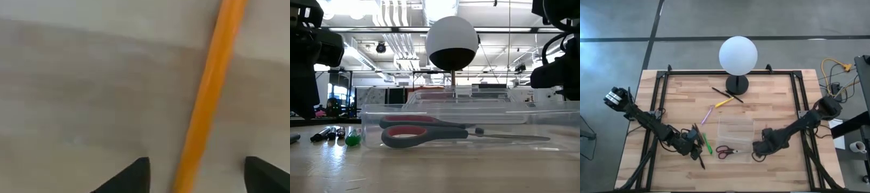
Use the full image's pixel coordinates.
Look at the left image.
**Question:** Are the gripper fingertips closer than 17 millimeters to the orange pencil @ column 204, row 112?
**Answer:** Nope

